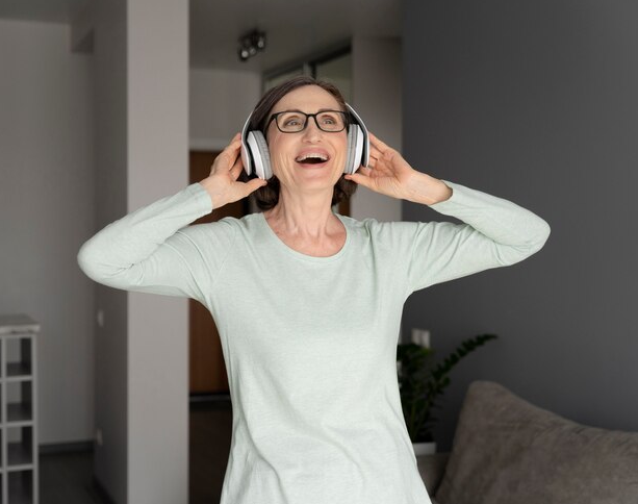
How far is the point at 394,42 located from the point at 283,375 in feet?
16.9

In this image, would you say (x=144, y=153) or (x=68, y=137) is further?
(x=68, y=137)

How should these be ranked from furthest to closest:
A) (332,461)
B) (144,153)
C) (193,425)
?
(193,425), (144,153), (332,461)

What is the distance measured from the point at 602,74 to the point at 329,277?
198 cm

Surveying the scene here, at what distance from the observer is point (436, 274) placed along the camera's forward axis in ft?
4.99

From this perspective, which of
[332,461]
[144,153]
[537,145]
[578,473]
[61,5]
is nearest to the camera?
[332,461]

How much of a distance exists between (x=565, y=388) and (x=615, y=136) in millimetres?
932

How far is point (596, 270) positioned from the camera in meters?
2.99

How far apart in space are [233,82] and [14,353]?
3057mm

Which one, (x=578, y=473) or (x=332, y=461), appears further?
(x=578, y=473)

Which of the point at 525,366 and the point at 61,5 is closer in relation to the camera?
the point at 525,366

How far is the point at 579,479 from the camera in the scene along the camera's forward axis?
256cm

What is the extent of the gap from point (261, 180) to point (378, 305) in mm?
304

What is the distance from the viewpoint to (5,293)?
5.79 meters

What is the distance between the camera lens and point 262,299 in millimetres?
1344

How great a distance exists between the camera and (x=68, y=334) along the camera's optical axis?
5.96m

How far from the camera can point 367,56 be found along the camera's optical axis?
6067 millimetres

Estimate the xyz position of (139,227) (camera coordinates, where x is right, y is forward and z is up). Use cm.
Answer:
(-28, 133, 4)

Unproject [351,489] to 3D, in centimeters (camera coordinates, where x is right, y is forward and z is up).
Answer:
(5, 127, -35)

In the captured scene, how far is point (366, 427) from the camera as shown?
1305 millimetres

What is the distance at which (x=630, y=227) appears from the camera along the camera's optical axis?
284 cm

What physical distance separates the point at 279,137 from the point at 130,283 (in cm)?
34

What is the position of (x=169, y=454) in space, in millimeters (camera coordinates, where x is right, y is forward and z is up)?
(-737, 4235, -995)
